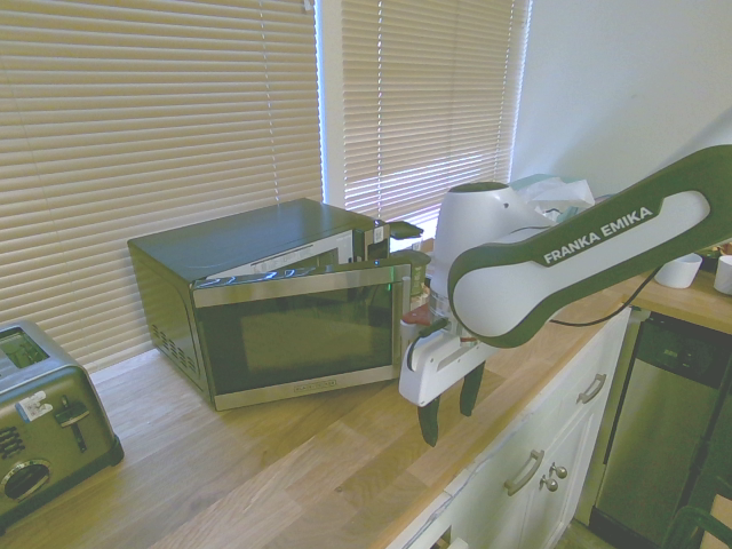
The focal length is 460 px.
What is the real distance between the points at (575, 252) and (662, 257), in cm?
5.7
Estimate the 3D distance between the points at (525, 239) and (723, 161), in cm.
16.5
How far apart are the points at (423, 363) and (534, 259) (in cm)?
19.8
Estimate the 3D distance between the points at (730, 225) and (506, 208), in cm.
20.9
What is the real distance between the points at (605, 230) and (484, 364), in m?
0.347
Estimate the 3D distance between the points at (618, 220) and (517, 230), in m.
0.152
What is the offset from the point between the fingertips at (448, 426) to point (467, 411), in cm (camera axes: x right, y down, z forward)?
3.1, -1.5, 2.1
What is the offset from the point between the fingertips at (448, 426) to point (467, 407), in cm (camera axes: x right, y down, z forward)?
3.0, -2.1, 1.9
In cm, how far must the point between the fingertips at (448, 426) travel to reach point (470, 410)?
4.2
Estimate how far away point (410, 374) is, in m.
0.538
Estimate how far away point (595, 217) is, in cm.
34.9
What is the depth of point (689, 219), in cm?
31.6
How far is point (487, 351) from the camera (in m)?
0.630
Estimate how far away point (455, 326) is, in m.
0.545
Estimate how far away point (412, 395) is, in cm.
54.1
